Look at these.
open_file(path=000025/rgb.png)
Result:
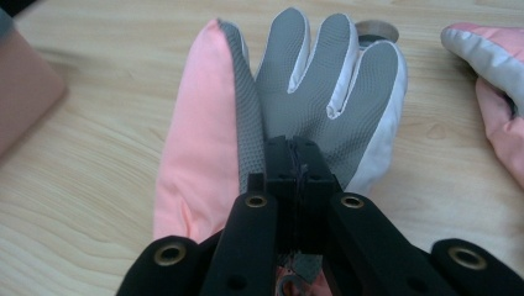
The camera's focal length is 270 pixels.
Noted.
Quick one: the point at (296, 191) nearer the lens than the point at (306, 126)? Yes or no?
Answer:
Yes.
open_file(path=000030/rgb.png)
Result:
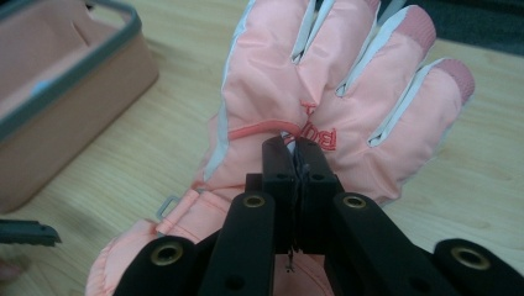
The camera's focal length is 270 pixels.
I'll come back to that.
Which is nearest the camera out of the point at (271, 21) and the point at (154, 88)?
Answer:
The point at (271, 21).
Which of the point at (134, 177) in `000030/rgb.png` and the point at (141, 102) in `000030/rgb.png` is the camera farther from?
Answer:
The point at (141, 102) in `000030/rgb.png`.
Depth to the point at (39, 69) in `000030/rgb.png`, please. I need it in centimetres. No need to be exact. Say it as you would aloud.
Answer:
Thirty-nine centimetres.
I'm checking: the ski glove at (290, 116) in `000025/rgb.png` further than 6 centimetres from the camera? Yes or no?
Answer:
Yes.
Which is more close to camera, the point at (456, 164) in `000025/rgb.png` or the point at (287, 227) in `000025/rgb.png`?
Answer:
The point at (287, 227) in `000025/rgb.png`.
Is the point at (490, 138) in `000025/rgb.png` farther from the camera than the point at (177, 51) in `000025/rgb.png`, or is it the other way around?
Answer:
The point at (177, 51) in `000025/rgb.png`.
